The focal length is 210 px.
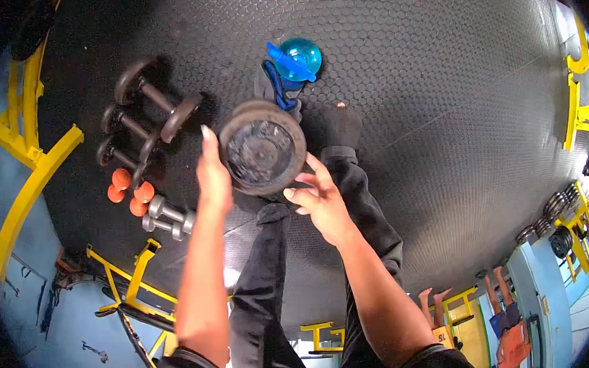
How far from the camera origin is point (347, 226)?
28.3cm

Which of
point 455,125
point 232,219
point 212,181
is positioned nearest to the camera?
point 212,181

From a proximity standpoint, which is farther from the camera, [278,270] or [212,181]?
[278,270]

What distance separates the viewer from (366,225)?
1.351 ft

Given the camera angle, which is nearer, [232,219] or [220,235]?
[220,235]

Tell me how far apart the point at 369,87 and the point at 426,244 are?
967mm

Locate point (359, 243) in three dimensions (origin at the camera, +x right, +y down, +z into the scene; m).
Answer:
(0.091, 0.083, 0.281)

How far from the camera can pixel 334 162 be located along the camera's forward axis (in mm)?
570

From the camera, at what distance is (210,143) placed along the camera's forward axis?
0.276 m

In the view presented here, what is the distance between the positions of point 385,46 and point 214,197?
47.6 cm

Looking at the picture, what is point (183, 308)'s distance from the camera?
233 millimetres

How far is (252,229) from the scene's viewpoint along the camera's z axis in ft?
2.820

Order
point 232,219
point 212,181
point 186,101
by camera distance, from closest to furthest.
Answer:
point 212,181 → point 186,101 → point 232,219

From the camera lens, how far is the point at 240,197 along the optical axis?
2.465 ft

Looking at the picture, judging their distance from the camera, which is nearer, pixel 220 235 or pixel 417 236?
pixel 220 235

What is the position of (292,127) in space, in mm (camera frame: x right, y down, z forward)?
(-3, -83, 306)

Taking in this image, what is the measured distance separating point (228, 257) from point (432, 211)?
3.429ft

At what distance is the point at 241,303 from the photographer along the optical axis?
438mm

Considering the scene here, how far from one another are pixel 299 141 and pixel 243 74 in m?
0.276

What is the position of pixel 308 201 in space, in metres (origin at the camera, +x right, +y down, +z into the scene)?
(0.019, 0.024, 0.285)

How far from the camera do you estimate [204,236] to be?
0.892 ft

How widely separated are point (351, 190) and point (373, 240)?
12.7cm

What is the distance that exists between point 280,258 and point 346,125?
16.47 inches
